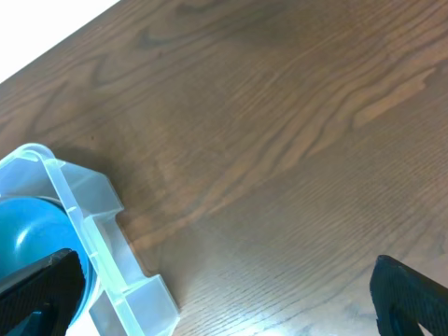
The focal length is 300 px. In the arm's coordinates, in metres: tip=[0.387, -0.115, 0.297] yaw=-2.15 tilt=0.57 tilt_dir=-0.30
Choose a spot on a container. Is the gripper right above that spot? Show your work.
Container: pixel (134, 308)
Where the gripper would land: (264, 221)
Offset right in the image ~ -0.126 m
Offset up in the image ~ -0.083 m
Image right, in the arm's axes = (cos(yaw), sin(yaw)) = (cos(-2.15), sin(-2.15)) = (-0.547, -0.837)
Image up, in the arm's axes = (-sin(yaw), cos(yaw)) = (0.837, -0.547)
Move = offset right * image right + offset up * image up = -0.126 * (-0.547, -0.837) + (-0.083) * (0.837, -0.547) = (-0.001, 0.151) m
New position = tip + move = (0.387, -0.115) + (-0.001, 0.151) = (0.386, 0.036) m
Distance to move = sqrt((-0.001)**2 + 0.151**2) = 0.151 m
Lined up (within 0.02 m)? 0.151 >= 0.02, so no
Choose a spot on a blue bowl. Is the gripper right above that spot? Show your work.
Blue bowl: pixel (22, 230)
Where the gripper would land: (264, 221)
Offset right in the image ~ -0.303 m
Offset up in the image ~ -0.014 m
Image right, in the arm's axes = (cos(yaw), sin(yaw)) = (cos(-2.15), sin(-2.15)) = (-0.547, -0.837)
Image up, in the arm's axes = (-sin(yaw), cos(yaw)) = (0.837, -0.547)
Move = offset right * image right + offset up * image up = -0.303 * (-0.547, -0.837) + (-0.014) * (0.837, -0.547) = (0.154, 0.261) m
New position = tip + move = (0.387, -0.115) + (0.154, 0.261) = (0.541, 0.146) m
Distance to move = sqrt(0.154**2 + 0.261**2) = 0.303 m
Lined up (within 0.02 m)? 0.303 >= 0.02, so no
